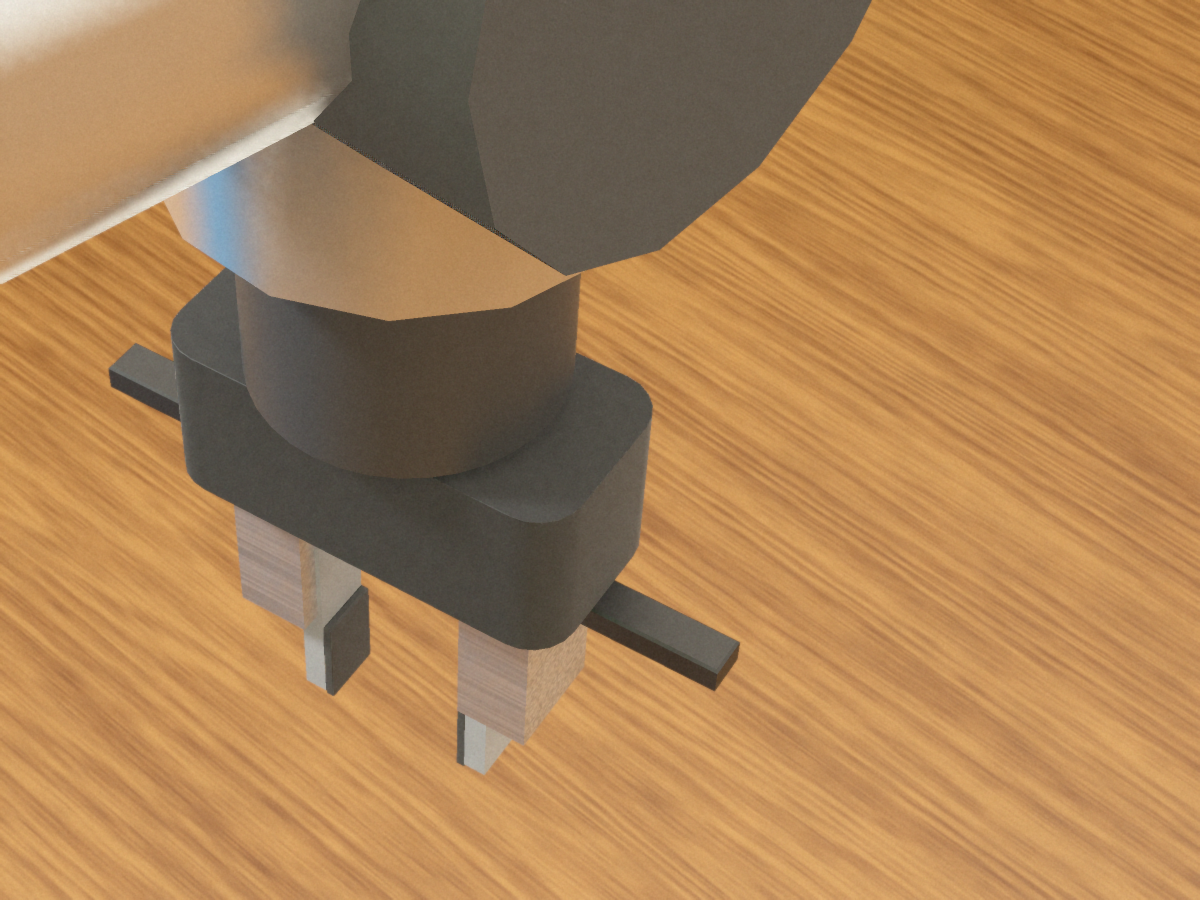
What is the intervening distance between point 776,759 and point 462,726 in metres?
1.19

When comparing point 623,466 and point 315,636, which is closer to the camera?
point 623,466

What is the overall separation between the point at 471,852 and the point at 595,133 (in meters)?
1.31

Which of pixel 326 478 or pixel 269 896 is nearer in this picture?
pixel 326 478

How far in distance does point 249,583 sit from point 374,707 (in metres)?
1.19

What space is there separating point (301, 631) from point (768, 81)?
54.46 inches

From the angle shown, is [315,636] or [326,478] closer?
[326,478]

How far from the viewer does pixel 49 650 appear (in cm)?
164.9

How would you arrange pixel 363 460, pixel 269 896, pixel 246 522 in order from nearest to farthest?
pixel 363 460 < pixel 246 522 < pixel 269 896

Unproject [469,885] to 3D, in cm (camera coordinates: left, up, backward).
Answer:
(8.5, -28.5, -153.9)

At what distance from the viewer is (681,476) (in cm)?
179.3

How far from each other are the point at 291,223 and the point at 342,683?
16.7 cm

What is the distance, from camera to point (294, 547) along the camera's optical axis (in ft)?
1.43

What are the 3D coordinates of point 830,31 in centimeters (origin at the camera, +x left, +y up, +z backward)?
(-3.2, 5.9, -32.9)

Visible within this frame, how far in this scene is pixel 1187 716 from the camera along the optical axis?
1.67 m

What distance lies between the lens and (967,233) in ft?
6.56

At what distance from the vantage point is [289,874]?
1537 mm

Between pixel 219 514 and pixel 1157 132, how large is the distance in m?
0.92

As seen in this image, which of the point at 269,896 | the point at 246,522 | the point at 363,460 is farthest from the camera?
the point at 269,896

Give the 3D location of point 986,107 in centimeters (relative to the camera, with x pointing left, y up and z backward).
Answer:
(-34.8, 30.8, -211.7)

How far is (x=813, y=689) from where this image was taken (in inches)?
65.46

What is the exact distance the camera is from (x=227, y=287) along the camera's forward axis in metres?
0.41

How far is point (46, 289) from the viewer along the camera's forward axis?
6.210 ft
